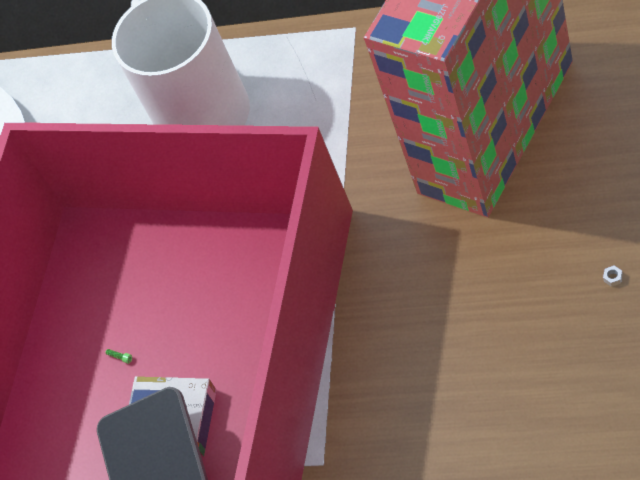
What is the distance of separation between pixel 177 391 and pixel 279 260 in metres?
0.157

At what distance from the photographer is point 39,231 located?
1.306 m

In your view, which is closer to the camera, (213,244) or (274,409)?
(274,409)

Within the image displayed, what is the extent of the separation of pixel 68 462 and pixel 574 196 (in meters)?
0.444

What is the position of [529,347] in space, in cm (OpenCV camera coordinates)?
(15.6, 8.0, 118.4)

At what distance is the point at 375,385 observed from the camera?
1.198 meters

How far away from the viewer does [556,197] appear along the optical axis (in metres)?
1.245

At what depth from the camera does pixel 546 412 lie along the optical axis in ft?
3.788

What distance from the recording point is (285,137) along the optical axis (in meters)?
1.190

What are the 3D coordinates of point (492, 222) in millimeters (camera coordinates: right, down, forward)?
(136, -14, 1247)

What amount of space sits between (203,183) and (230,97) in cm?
8.8

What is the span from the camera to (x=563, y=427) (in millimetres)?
1146

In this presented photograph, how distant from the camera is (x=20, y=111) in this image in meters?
1.395

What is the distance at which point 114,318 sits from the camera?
1.280 meters

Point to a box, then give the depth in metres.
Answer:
(467, 88), 1.127 metres

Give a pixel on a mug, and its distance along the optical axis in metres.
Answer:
(189,83), 1.270 metres

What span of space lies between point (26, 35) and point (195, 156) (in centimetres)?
59.6

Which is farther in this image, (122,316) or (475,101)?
(122,316)

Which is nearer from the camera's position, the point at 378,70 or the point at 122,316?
the point at 378,70
